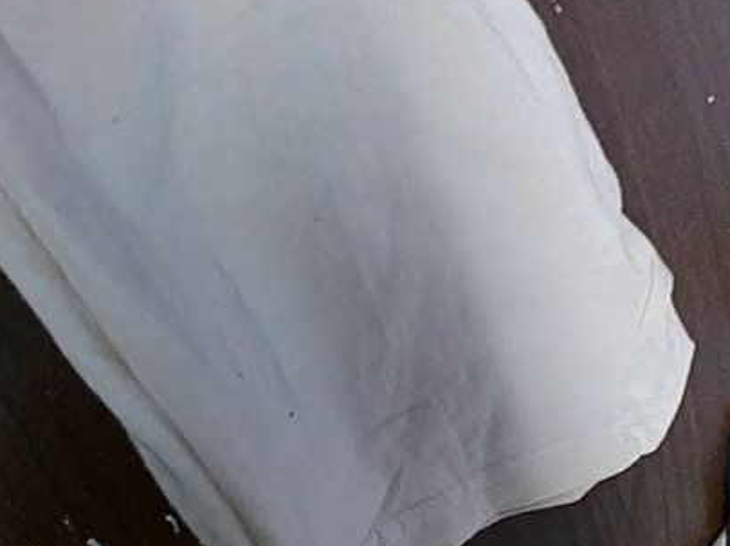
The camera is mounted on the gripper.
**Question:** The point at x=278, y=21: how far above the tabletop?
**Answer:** 0 in

